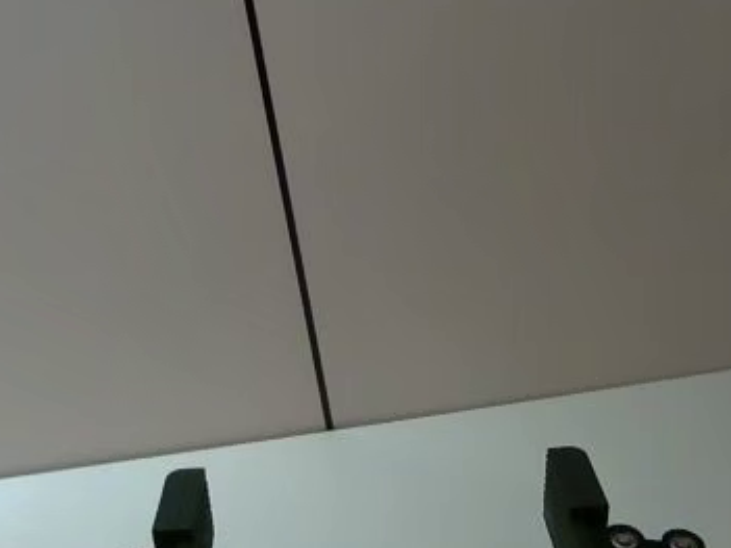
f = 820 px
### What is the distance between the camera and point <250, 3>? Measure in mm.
383 mm.

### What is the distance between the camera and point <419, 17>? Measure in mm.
389 mm.

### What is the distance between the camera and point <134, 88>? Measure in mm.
397 mm.

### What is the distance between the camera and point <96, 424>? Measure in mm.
492 mm.

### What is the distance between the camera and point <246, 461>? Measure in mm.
491 mm.

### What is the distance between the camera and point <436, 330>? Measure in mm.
476 mm.

